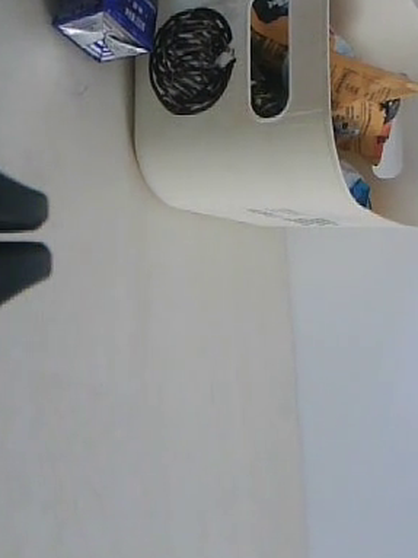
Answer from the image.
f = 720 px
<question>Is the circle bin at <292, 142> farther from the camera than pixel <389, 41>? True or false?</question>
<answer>false</answer>
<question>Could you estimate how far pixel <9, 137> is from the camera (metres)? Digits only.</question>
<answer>0.381</answer>
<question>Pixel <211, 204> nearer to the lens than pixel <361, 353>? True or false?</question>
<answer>true</answer>
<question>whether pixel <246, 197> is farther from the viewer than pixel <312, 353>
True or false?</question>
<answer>false</answer>
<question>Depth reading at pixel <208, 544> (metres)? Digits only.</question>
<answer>0.563</answer>
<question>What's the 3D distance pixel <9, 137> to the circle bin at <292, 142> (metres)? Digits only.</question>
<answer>0.157</answer>
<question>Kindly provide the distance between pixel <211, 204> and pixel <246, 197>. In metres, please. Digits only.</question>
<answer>0.039</answer>
